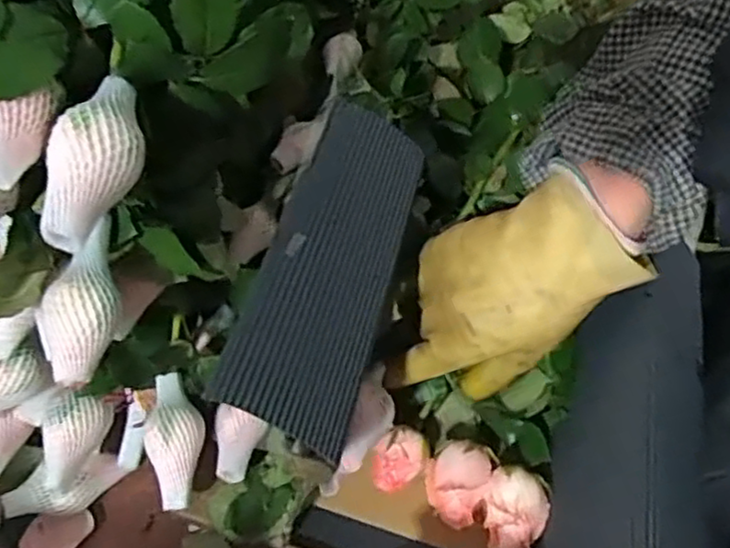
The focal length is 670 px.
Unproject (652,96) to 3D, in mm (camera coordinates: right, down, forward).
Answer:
(146, -90, 338)

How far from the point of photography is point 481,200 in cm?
55.0

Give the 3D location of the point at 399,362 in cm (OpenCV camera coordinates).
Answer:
(2.2, 5.8, 43.4)

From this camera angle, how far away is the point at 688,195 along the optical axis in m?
0.330

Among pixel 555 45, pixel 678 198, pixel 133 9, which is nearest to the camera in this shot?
pixel 133 9

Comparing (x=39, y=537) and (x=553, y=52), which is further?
(x=553, y=52)

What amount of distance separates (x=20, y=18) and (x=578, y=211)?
27.3cm

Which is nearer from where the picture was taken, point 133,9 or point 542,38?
point 133,9

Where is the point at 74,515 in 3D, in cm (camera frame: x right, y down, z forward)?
(-19.0, 15.8, 43.5)

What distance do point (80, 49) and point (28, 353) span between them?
188 mm

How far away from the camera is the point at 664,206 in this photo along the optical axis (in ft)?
1.098

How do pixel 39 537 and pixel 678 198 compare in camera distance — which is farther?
pixel 39 537

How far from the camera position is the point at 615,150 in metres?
0.332

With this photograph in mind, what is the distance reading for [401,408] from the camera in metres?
0.473

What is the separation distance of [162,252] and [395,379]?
6.83 inches

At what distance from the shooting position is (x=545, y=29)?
0.628 meters

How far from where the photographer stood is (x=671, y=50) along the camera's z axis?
1.144 feet

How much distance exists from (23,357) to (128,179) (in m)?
0.174

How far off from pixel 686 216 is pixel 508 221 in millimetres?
88

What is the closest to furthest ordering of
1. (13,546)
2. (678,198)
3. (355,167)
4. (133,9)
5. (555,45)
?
1. (133,9)
2. (678,198)
3. (355,167)
4. (13,546)
5. (555,45)

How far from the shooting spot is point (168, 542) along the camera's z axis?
0.440 meters

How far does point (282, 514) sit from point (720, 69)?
0.347 m

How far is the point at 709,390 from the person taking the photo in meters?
0.372
